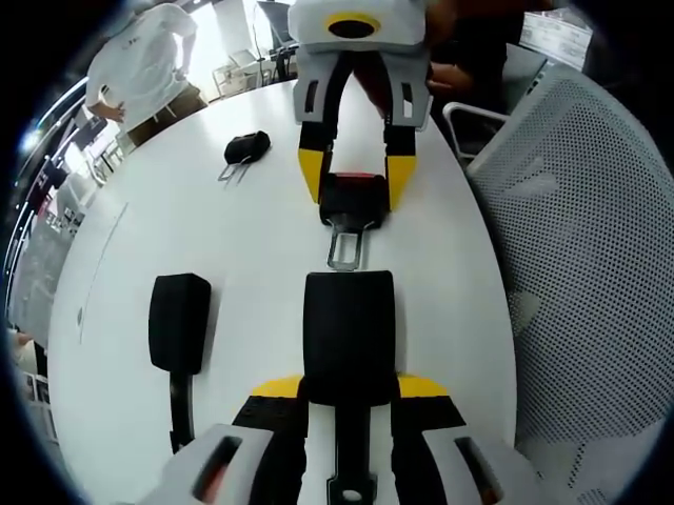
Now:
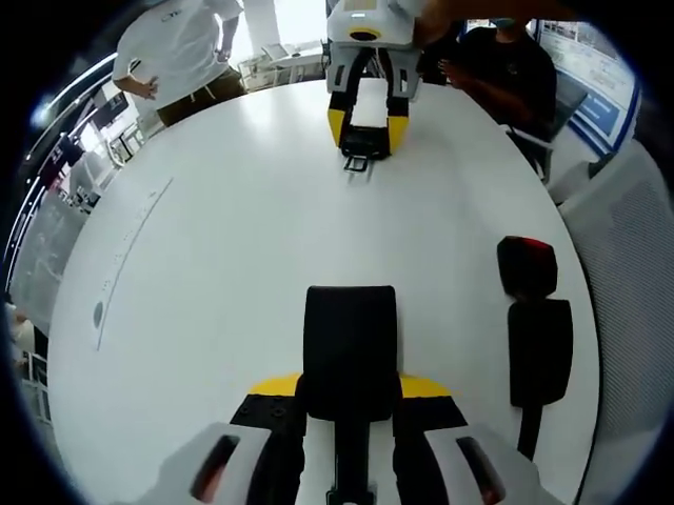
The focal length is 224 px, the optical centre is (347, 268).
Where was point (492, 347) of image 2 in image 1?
[292, 329]
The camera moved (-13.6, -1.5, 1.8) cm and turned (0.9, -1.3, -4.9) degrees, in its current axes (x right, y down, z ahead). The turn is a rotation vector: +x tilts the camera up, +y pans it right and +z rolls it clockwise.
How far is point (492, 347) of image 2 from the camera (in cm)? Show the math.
Match in image 1: (292, 329)
Lens distortion: too large to triangulate
Depth ≈ 12.3 cm
